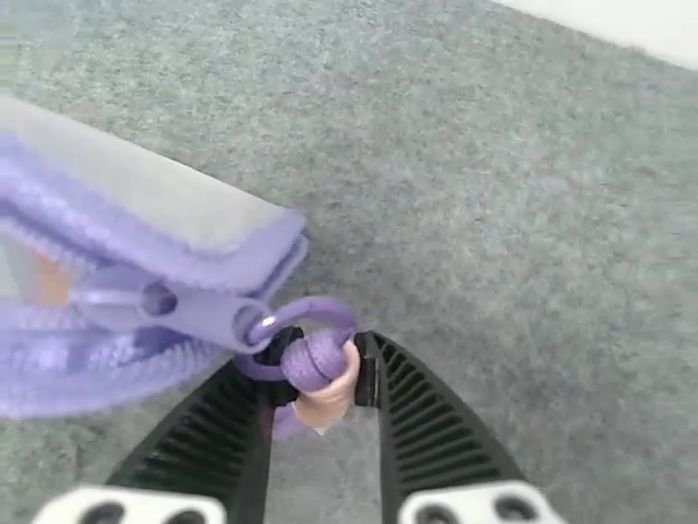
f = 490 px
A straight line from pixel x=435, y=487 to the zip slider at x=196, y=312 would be 5.0 cm long.
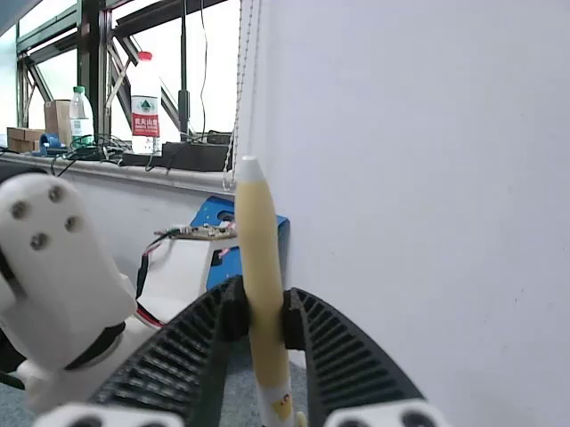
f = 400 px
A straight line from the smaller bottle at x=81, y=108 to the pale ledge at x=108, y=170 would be 24.8 cm long.
